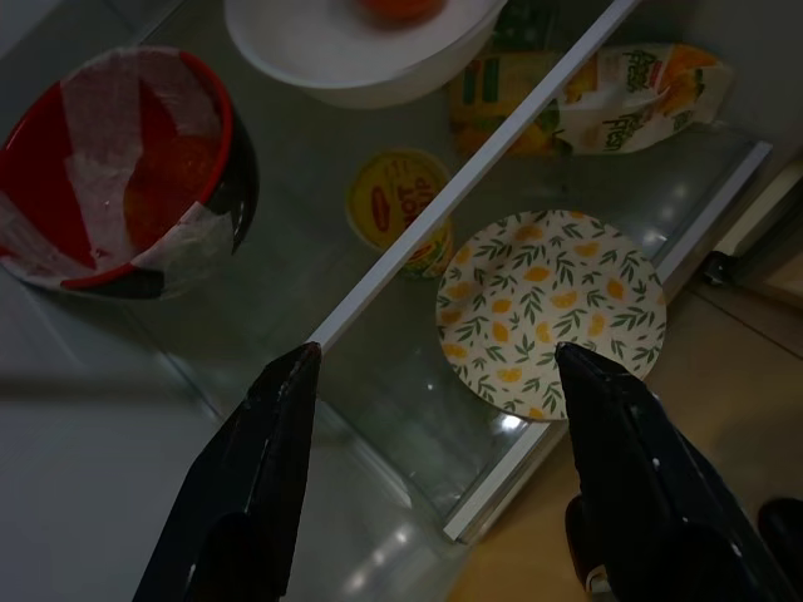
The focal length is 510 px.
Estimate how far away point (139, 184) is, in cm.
21.0
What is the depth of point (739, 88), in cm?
29.8
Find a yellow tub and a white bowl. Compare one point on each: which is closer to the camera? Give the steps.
Yellow tub: at (402, 201), depth ≈ 31.9 cm
White bowl: at (358, 36), depth ≈ 22.9 cm
Comparison: 22.9 < 31.9
Closer: white bowl
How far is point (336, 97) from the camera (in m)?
0.196
